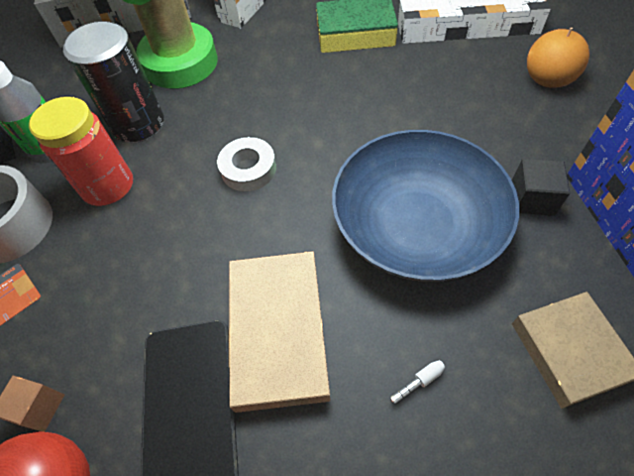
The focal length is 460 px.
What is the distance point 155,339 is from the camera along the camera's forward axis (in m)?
0.422

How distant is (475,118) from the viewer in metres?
0.553

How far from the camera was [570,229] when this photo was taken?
467 millimetres

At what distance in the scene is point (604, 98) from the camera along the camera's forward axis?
0.559 m

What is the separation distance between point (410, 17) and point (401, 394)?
475 mm

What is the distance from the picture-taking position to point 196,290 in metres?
0.455

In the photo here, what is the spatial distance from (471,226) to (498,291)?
7.1 centimetres

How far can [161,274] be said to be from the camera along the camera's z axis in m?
0.466

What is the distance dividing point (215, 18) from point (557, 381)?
2.115ft

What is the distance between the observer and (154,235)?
1.611 ft

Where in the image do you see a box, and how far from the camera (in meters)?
(275, 333), 0.402 meters

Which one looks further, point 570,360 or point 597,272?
point 597,272

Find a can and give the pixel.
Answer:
(115, 80)

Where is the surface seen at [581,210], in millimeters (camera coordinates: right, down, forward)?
(275, -28, 478)

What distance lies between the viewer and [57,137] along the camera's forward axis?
423 millimetres

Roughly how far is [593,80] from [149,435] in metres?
0.635

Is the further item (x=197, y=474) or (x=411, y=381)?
(x=411, y=381)

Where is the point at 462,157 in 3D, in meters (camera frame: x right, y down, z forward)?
(0.153, -0.085, 0.486)

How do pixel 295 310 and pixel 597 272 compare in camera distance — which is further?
pixel 597 272
